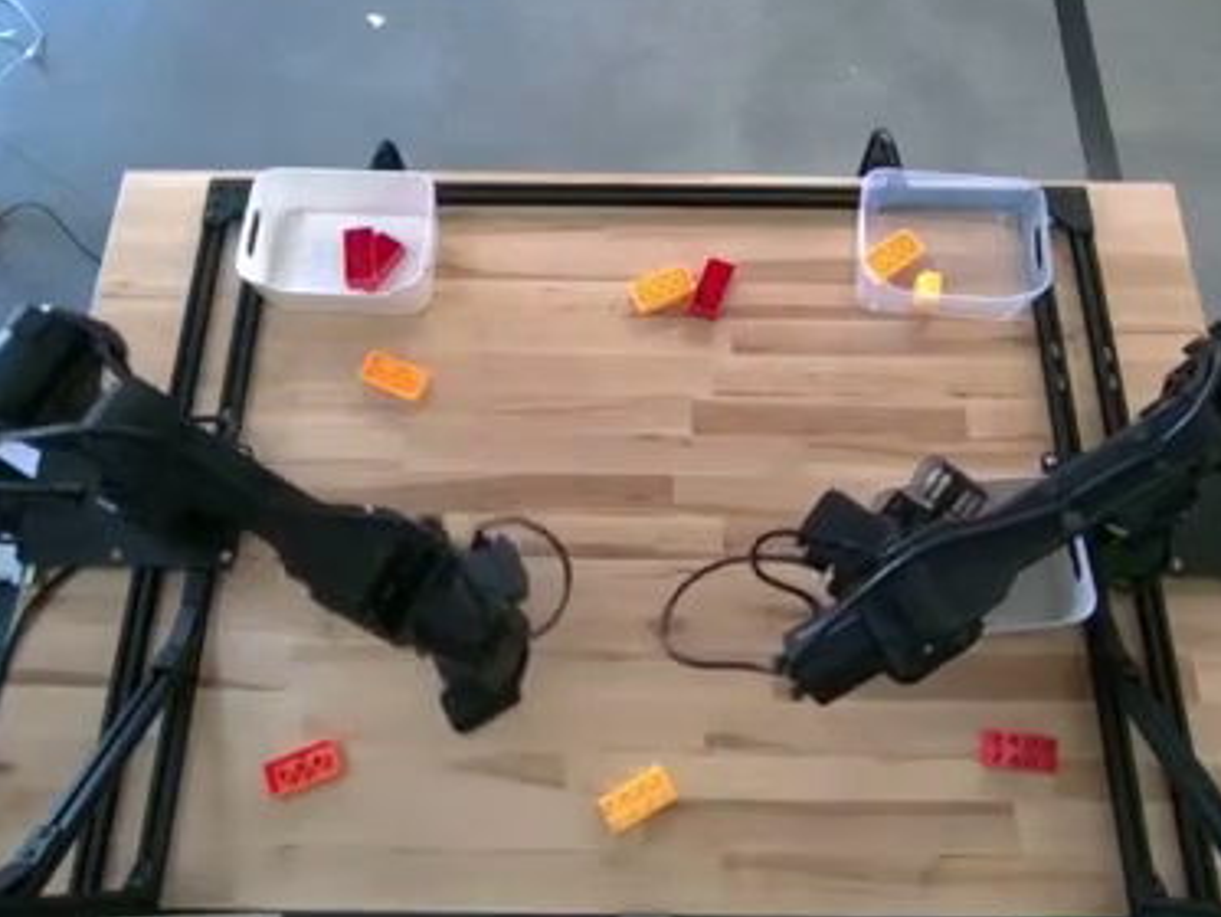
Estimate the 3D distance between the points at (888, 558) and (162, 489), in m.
0.610
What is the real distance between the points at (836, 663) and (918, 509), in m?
0.177
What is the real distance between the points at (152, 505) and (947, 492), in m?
0.656
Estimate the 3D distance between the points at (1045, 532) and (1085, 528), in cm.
2.2
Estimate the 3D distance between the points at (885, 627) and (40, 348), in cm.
57.7
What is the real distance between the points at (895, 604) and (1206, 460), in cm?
20.2
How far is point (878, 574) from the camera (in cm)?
65.9
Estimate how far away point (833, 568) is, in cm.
79.6
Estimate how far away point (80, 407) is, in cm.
71.5
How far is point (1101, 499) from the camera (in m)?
0.629
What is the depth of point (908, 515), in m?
0.821
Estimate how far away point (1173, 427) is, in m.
0.626
